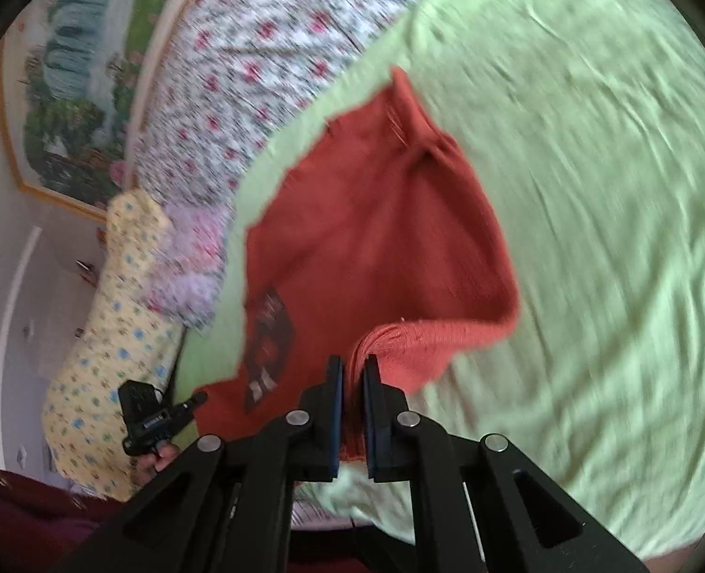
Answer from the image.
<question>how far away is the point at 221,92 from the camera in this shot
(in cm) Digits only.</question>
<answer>46.6</answer>
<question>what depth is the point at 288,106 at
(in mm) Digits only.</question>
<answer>528</answer>
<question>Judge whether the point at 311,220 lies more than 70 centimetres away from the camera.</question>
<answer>No</answer>
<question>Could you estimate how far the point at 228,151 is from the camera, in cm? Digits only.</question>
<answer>63.4</answer>
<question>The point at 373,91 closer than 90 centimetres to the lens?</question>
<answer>Yes</answer>
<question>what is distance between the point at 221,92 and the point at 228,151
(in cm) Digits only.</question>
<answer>18.6</answer>
